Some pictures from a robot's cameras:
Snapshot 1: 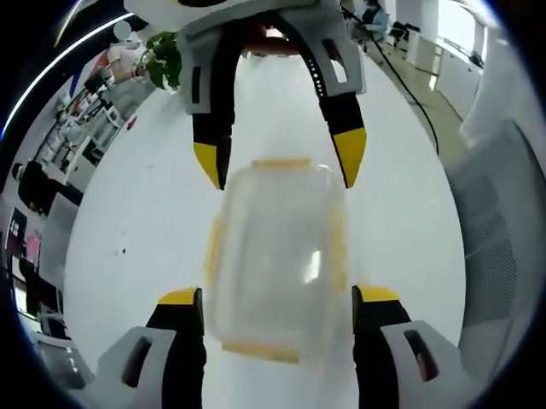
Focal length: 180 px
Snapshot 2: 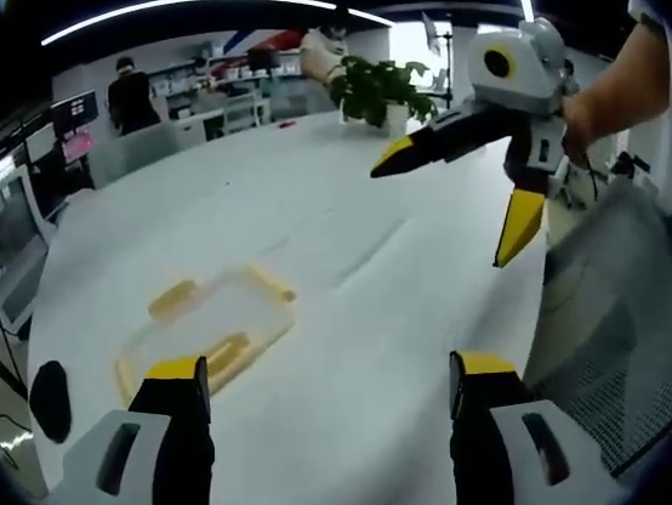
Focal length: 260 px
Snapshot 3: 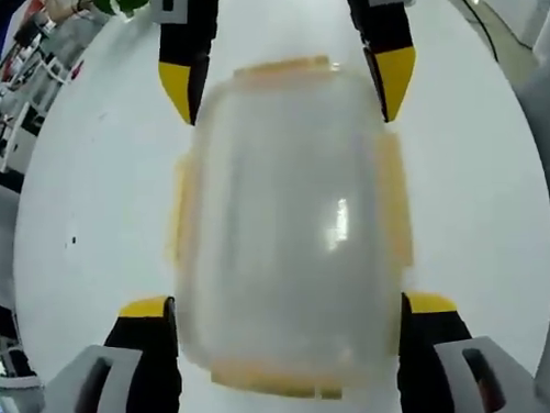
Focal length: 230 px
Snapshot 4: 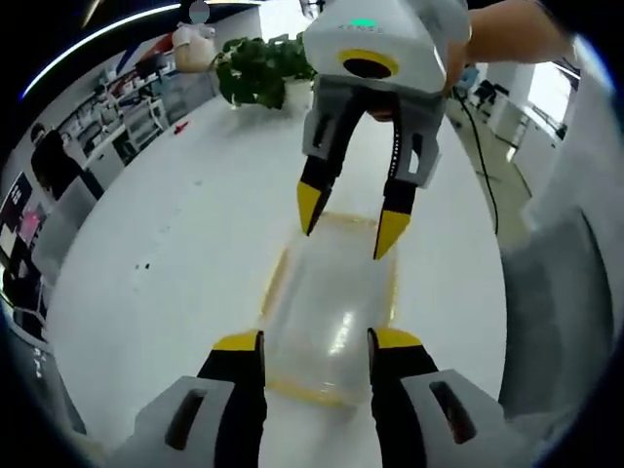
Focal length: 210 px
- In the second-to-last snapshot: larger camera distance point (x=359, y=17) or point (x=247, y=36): Point (x=247, y=36)
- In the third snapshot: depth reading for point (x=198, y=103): 130 mm
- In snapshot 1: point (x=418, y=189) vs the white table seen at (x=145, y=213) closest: Point (x=418, y=189)
